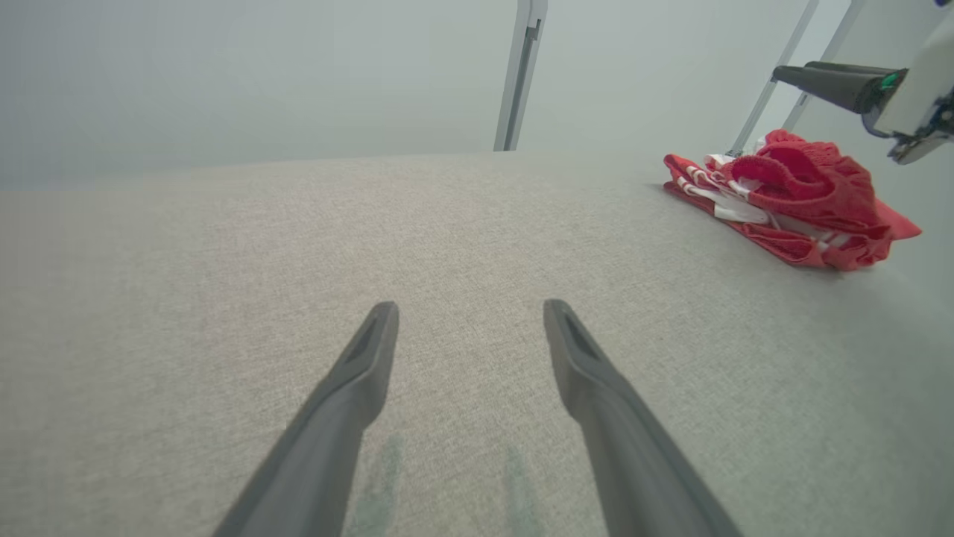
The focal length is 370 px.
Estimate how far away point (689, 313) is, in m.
0.23
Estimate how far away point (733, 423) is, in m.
0.18
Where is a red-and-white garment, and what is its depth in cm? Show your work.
Pixel: (805, 187)
Edges: (761, 247), (823, 142)
Size in the image = √((823 - 761)² + (247 - 142)²) = 122 px
Real size ≈ 10.8 cm
Depth = focal length · real size / size in the image = 370 · 10.8 / 122 = 32.8 cm
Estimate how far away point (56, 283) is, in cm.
17.5
